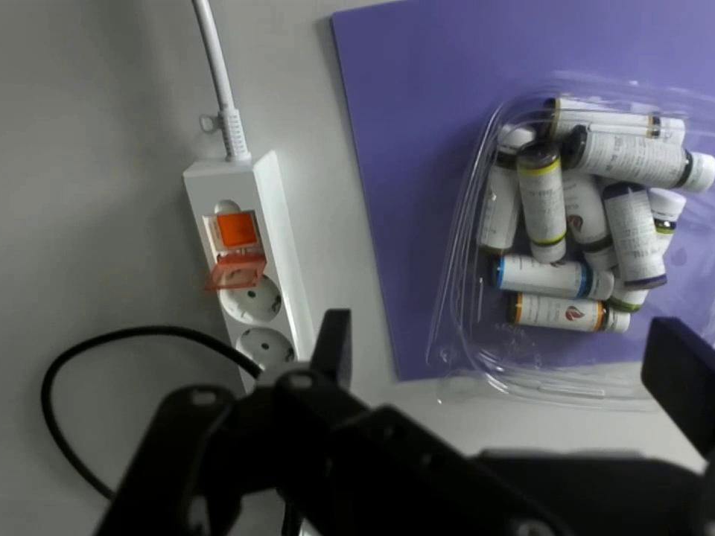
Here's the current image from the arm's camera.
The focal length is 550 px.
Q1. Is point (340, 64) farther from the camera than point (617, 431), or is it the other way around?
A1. Point (617, 431)

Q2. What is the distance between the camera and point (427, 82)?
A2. 32.3 centimetres

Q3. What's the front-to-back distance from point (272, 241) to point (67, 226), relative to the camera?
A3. 5.9 centimetres

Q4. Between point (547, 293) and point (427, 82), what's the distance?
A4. 15.3 centimetres

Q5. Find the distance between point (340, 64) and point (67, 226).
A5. 22.6 centimetres

